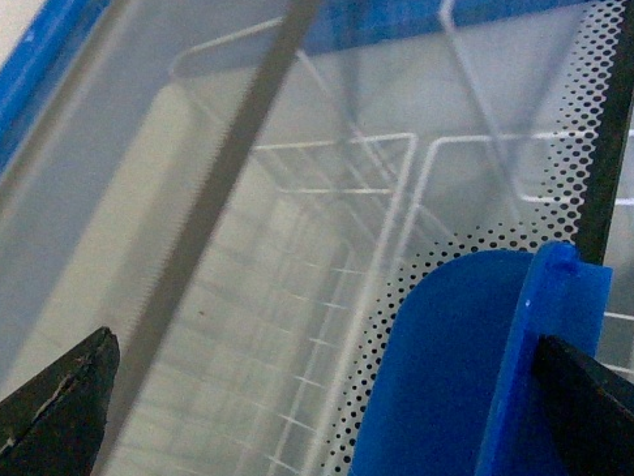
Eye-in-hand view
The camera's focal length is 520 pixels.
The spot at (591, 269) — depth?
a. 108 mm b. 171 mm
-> a
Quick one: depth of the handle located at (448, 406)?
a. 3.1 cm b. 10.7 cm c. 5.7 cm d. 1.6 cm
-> b
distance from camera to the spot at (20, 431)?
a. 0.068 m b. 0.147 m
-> a
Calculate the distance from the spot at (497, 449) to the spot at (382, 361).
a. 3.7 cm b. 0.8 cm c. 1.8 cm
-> a
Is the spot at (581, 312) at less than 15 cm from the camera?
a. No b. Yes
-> b
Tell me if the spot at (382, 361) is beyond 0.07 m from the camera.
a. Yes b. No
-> a
